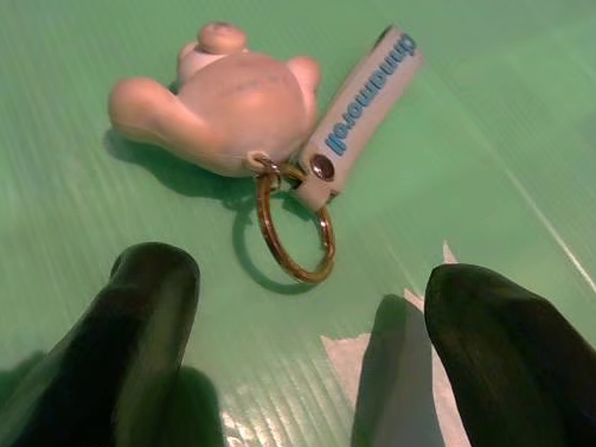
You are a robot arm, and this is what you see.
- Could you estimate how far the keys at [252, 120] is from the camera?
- approx. 11.4 centimetres
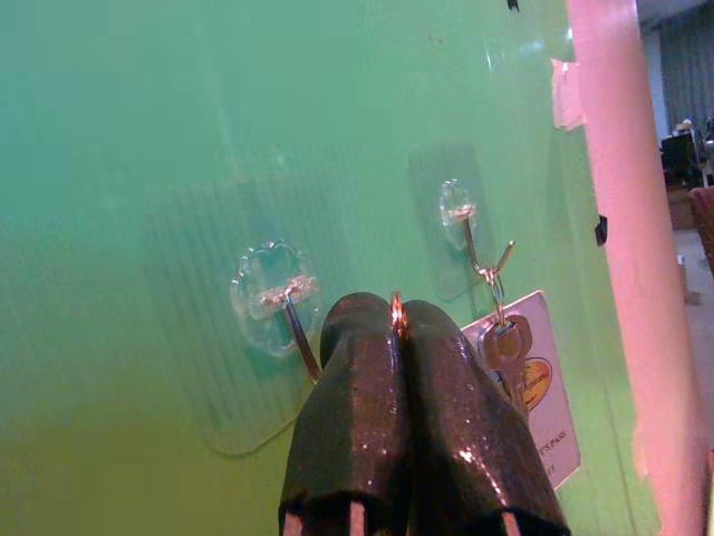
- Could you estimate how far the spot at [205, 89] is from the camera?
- approx. 11.5 centimetres
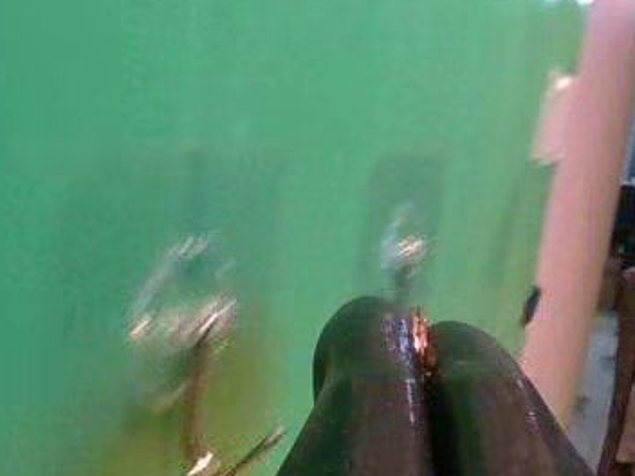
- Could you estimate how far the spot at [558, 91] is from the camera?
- approx. 38.2 centimetres
